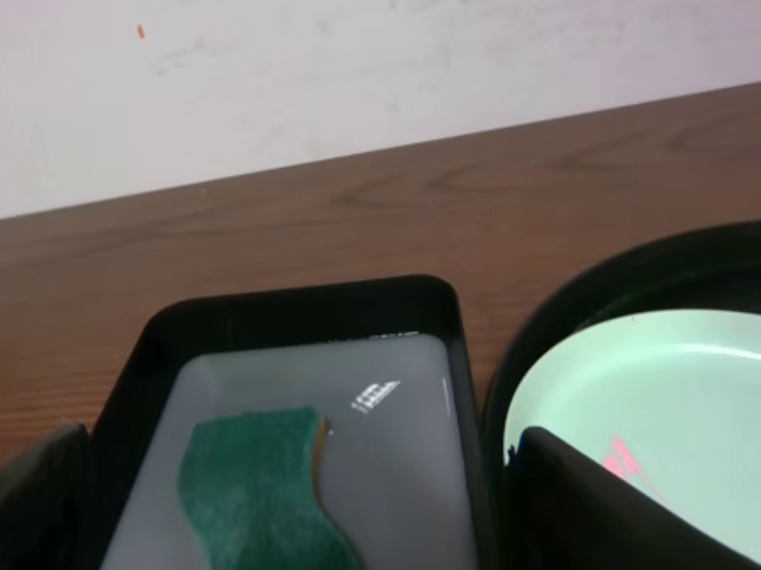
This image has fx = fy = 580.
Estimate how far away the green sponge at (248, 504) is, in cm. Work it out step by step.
Real span: about 5.7 cm
Opposite edges: (187, 520), (314, 487)
Span in the image = sqrt((314 - 187)^2 + (520 - 487)^2) = 131 px
Distance = focal length * real span / span in the image = 580 * 5.7 / 131 = 25.2 cm
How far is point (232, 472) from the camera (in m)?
0.26
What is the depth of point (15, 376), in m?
0.41
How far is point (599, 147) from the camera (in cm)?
50.9
